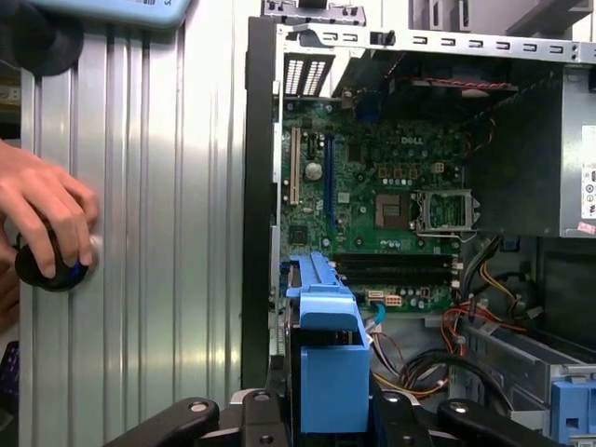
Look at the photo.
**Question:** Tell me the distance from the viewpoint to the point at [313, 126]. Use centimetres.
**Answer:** 42.5 cm

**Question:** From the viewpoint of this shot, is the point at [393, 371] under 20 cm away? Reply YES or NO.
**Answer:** NO

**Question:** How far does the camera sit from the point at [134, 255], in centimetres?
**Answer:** 42.7 cm

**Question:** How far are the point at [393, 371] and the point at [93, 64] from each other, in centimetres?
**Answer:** 49.0 cm

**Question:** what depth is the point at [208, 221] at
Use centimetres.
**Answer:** 43.4 cm

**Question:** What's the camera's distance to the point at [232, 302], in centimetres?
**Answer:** 43.7 cm

